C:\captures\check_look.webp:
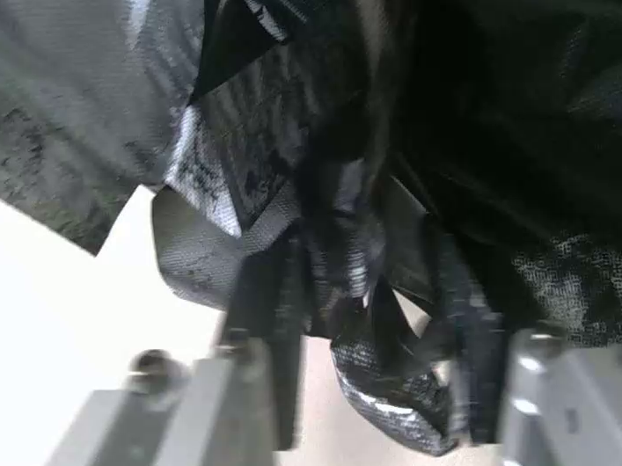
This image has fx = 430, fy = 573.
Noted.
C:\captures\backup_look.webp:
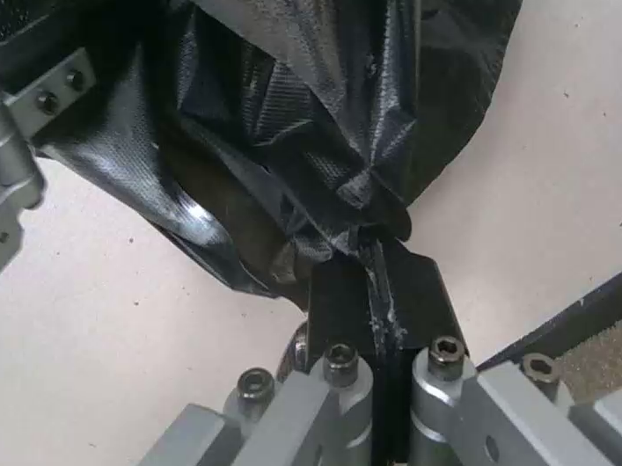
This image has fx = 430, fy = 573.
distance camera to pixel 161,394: 554 millimeters
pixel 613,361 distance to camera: 489 millimeters
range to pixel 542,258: 456 millimeters
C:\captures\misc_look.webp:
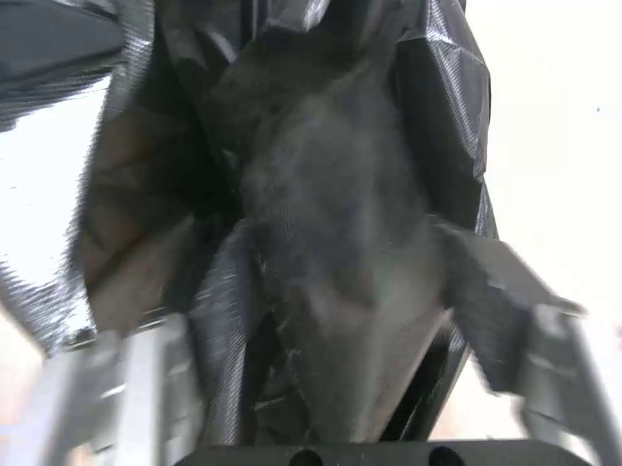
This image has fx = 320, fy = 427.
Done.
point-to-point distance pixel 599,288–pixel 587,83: 142 millimeters
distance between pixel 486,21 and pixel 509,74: 39 millimeters
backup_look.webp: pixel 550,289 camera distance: 484 millimeters
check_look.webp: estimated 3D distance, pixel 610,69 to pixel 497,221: 53 millimeters
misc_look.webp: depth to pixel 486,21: 249 millimeters
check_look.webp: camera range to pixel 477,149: 161 millimeters
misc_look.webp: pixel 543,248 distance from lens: 285 millimeters
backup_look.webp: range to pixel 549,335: 515 millimeters
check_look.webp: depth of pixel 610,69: 137 millimeters
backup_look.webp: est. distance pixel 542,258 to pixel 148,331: 450 millimeters
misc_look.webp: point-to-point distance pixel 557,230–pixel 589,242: 28 millimeters
